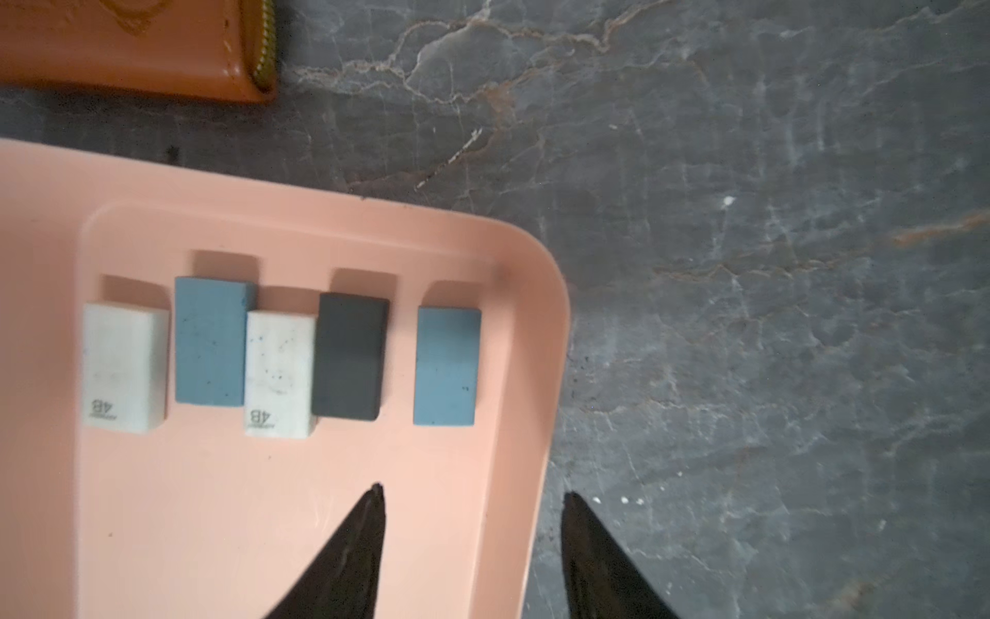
(1) Left or right: which lateral move takes the gripper away from the blue eraser?
Solution: right
(2) If the robot picked up the blue eraser, which horizontal direction would it need to carry it to reach the brown case at pixel (134,47)?
Solution: left
(3) Quick question: up or down in the image to get the gripper away from the brown case at pixel (134,47)?
Solution: down
(4) On screen, must the blue eraser move down or up to reach the brown case at pixel (134,47)?
Solution: up
